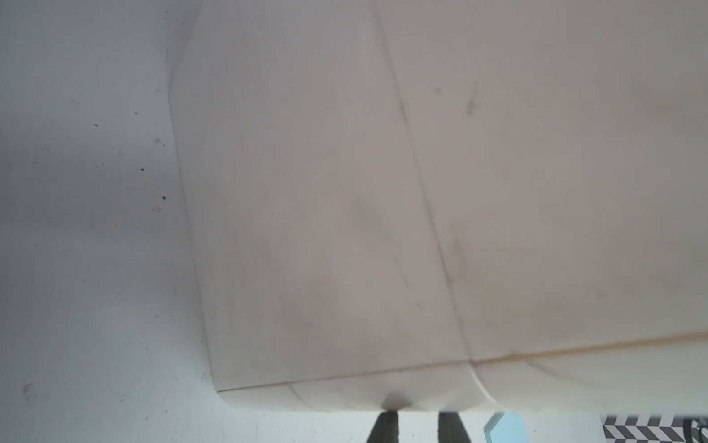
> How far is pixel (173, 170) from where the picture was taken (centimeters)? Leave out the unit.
18.9
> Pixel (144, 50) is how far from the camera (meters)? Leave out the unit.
0.205
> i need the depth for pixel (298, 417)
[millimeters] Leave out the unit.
180
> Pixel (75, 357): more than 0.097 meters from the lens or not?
Yes
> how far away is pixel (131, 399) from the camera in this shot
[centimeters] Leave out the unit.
14.4
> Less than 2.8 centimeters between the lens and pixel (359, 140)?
No
